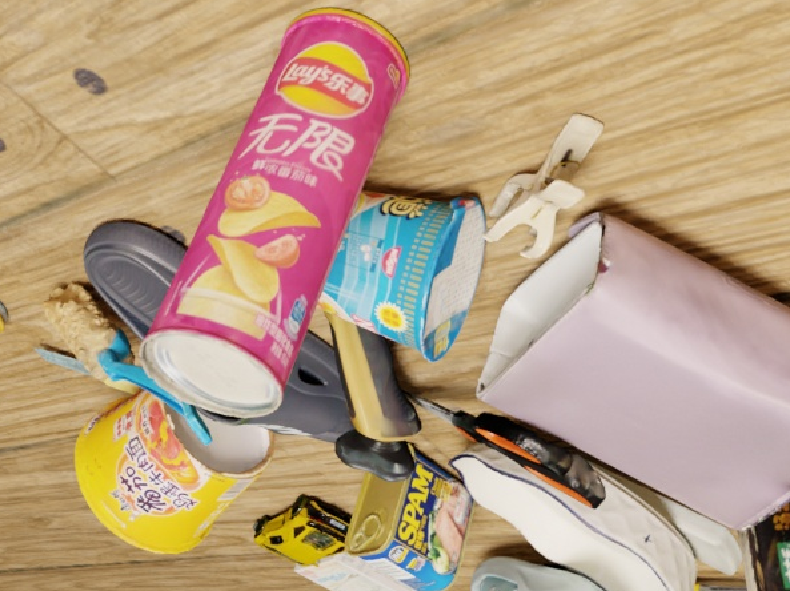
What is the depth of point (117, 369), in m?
0.85
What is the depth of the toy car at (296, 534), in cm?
120.3
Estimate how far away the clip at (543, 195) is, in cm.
67.2
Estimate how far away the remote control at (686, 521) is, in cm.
90.6
